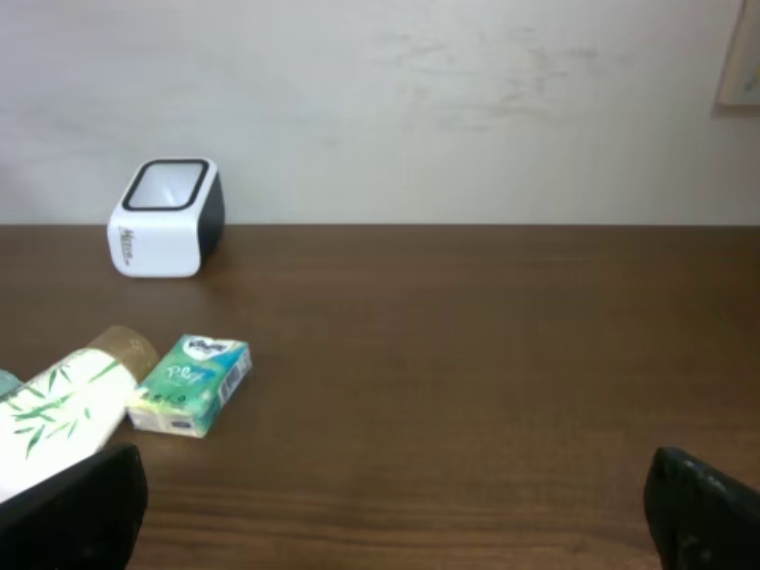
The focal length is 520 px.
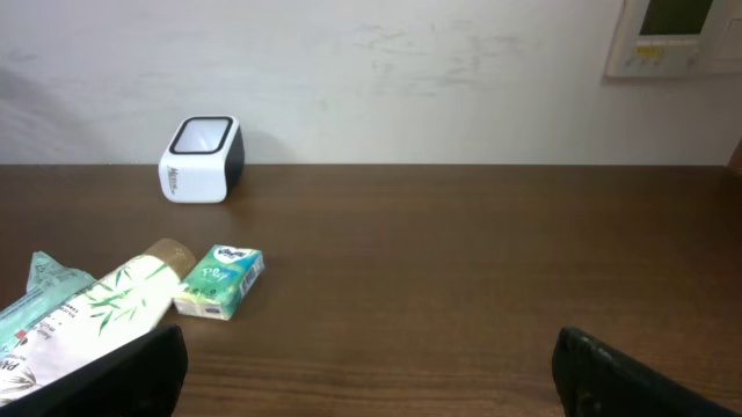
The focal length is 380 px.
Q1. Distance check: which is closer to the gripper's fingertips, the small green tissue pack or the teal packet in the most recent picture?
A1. the small green tissue pack

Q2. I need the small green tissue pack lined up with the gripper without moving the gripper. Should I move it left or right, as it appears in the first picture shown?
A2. right

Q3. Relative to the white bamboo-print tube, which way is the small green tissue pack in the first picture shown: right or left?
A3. right

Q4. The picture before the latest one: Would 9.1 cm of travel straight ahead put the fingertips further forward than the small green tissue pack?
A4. no

